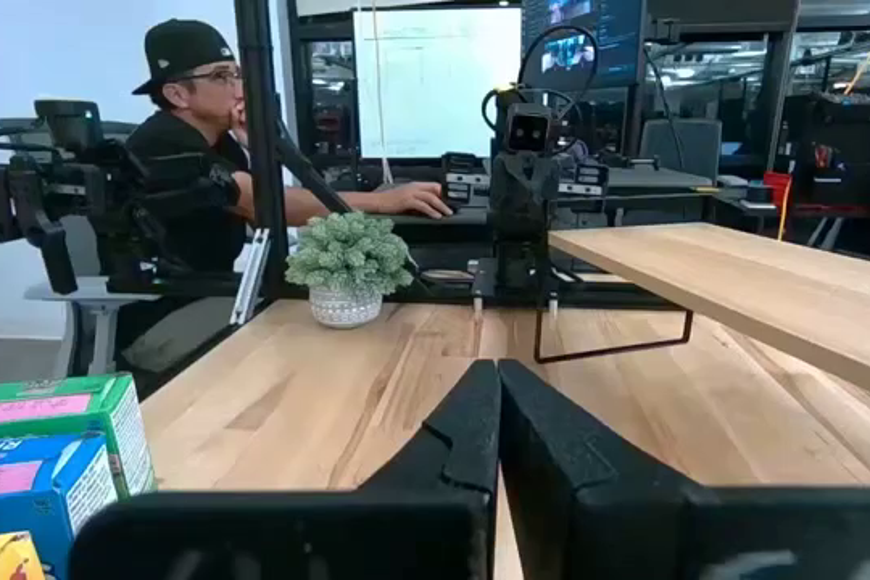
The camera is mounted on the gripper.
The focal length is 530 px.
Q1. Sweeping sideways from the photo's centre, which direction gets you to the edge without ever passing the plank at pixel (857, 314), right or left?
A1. left

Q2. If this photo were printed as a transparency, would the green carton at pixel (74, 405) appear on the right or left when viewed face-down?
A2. right

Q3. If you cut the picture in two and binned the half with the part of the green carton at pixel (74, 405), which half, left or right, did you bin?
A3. left

